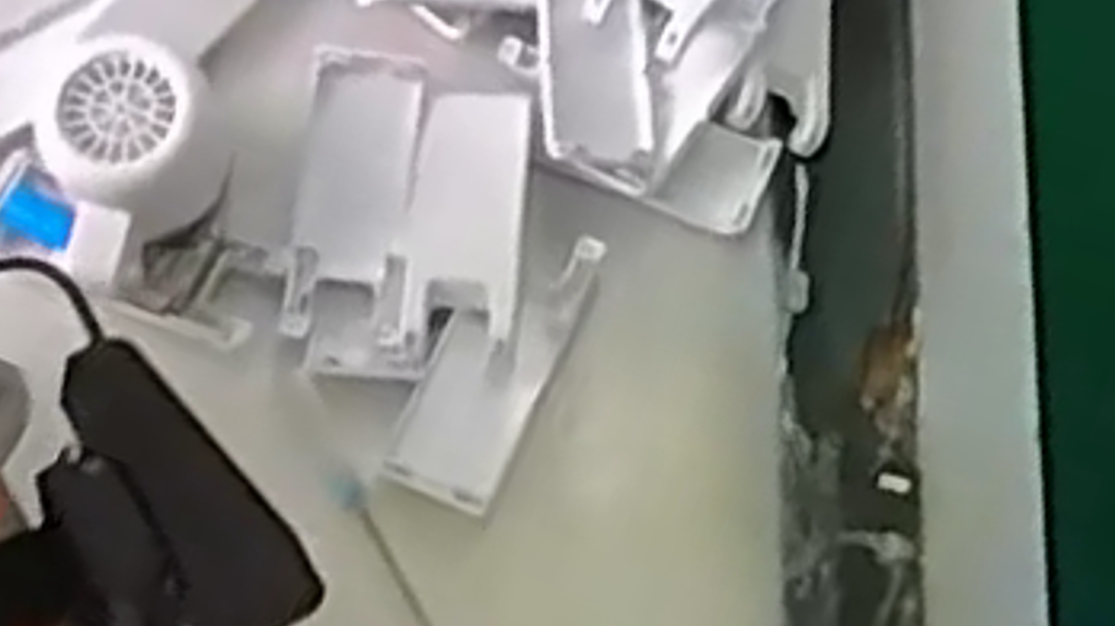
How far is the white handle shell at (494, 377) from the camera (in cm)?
60.4
